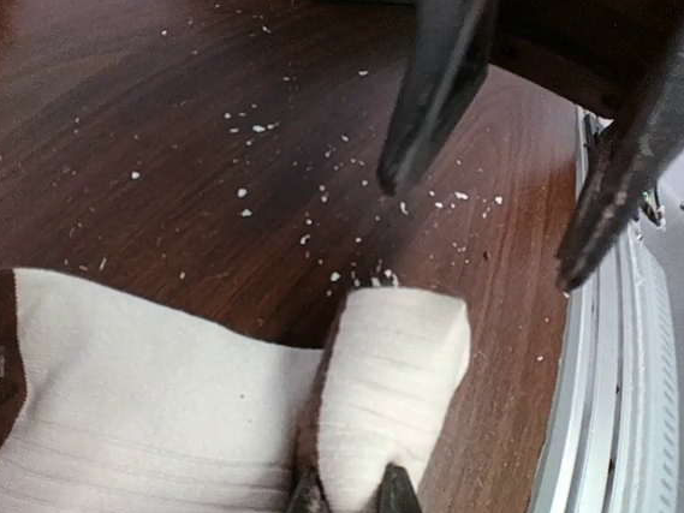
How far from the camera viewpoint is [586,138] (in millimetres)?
398

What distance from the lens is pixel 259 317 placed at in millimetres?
127

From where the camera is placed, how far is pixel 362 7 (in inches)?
12.16

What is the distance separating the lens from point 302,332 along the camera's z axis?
13.1 cm

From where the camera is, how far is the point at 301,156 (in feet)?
0.571

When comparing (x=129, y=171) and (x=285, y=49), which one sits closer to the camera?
(x=129, y=171)

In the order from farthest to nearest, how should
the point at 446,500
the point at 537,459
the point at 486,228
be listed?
the point at 486,228, the point at 537,459, the point at 446,500

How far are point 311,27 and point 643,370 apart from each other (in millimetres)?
322

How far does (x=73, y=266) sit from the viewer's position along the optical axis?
0.108 meters

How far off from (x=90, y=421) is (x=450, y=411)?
0.118 m

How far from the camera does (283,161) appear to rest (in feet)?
0.553

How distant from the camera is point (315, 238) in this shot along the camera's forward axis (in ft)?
0.504

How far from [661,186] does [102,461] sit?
2.339 ft

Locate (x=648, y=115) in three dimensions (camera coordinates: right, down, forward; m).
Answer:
(0.063, -0.030, 0.064)

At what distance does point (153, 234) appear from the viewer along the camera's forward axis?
12.6 centimetres

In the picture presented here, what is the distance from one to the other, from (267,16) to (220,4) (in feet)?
0.107

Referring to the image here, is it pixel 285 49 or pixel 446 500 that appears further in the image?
pixel 285 49

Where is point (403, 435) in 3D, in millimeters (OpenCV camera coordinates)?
(15, 43, 90)

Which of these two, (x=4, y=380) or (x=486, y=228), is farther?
(x=486, y=228)

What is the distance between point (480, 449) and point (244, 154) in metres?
0.150

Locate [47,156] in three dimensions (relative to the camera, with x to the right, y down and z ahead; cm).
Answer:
(-11.0, -3.9, 12.2)

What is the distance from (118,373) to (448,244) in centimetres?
14.7

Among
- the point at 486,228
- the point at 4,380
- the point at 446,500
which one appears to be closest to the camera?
the point at 4,380
